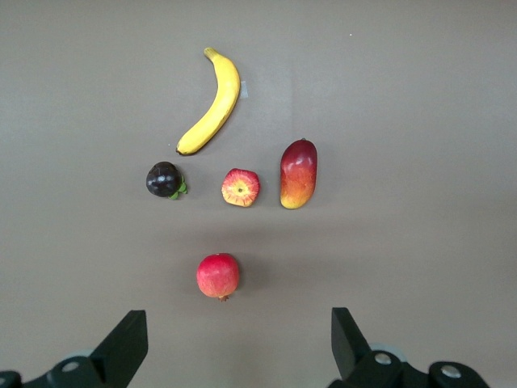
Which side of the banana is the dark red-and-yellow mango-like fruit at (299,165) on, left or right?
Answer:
right
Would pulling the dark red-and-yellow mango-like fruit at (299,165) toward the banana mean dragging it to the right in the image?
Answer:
no
